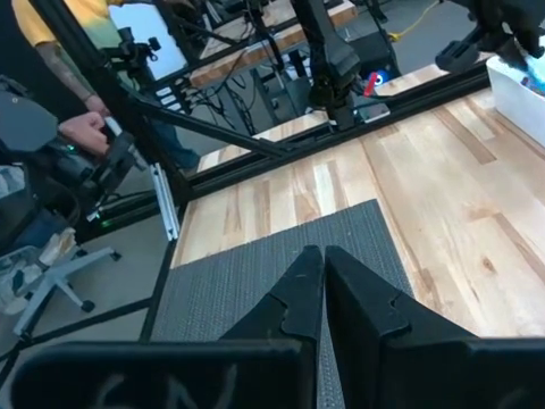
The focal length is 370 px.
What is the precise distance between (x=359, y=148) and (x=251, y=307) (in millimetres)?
354

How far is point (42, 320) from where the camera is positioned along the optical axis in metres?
2.227

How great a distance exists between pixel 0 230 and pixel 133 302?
72.6cm

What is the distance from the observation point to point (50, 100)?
9.561ft

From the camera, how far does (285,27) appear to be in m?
1.595

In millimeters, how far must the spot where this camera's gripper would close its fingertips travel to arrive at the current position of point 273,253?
449

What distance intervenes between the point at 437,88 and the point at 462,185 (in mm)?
287

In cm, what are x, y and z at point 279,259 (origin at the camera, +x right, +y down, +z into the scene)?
(1.2, 7.9, 53.7)

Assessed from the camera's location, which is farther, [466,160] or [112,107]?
[112,107]

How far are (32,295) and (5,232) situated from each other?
644 millimetres

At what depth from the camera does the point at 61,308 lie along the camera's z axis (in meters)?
2.235

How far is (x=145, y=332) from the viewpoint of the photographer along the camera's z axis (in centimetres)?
54.2

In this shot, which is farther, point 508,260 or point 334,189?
point 334,189

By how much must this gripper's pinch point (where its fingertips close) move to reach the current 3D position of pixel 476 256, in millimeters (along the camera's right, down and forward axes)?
(214, 41, 296)

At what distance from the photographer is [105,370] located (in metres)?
0.035

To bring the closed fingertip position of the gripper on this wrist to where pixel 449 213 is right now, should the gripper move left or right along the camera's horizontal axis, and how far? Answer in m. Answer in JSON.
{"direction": "right", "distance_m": 0.213}

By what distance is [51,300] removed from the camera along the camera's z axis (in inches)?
92.44

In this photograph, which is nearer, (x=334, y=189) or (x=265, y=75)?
(x=334, y=189)

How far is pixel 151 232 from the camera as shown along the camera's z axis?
2.502 m

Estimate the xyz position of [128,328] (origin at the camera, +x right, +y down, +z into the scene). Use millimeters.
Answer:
(-701, 610, 1853)

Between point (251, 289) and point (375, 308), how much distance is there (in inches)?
18.20

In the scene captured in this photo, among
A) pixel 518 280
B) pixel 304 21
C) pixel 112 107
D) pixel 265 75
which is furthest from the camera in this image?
pixel 265 75

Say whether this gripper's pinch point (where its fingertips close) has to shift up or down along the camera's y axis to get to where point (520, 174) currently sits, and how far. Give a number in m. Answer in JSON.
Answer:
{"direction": "up", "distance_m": 0.057}

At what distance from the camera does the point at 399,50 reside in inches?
123.51

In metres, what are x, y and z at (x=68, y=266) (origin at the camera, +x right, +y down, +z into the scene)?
(-1.235, 0.376, 2.311)

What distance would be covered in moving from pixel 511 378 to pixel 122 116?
71.5 cm

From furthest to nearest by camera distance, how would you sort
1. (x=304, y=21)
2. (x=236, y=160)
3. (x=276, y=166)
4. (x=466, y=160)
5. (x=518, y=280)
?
(x=236, y=160)
(x=276, y=166)
(x=304, y=21)
(x=466, y=160)
(x=518, y=280)
